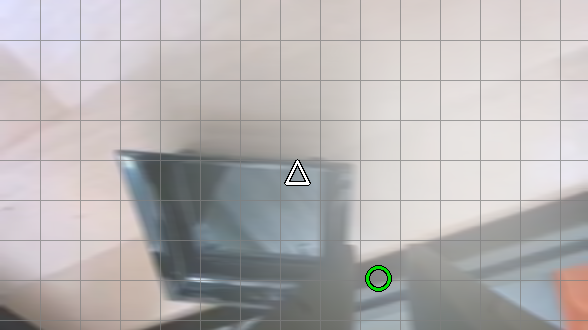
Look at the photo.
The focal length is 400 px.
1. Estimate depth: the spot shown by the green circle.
14.8 cm, roughly.
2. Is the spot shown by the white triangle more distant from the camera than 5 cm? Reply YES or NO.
YES
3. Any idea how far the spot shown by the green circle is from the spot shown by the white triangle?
About 5.8 cm, straight-line.
